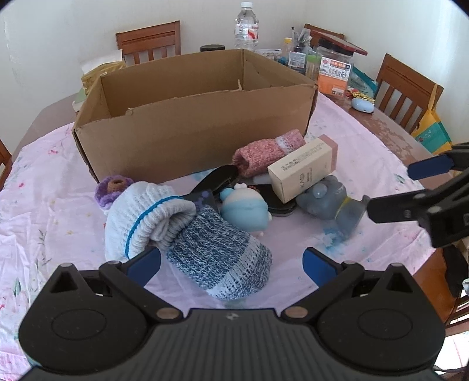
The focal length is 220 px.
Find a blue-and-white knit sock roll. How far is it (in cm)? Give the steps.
Location: (217, 255)
Endpoints: (184, 228), (261, 289)
Span in pixels = √((261 − 184)² + (289 − 228)²) = 98 px
Real span ≈ 7.5 cm
Depth = focal length × real span ÷ span in pixels = 220 × 7.5 ÷ 98 = 16.8 cm
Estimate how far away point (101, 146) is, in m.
0.190
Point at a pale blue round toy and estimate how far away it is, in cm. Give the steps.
Location: (244, 210)
Endpoints: (225, 197), (269, 220)
Span in pixels = √((269 − 225)² + (220 − 197)²) = 50 px
Real span ≈ 4.6 cm
Depth = focal length × real span ÷ span in pixels = 220 × 4.6 ÷ 50 = 20.2 cm
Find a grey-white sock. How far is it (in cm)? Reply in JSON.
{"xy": [137, 217], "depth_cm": 15.4}
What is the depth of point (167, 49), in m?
1.042
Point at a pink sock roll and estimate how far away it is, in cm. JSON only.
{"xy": [263, 155], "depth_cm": 21.9}
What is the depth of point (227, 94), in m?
0.203
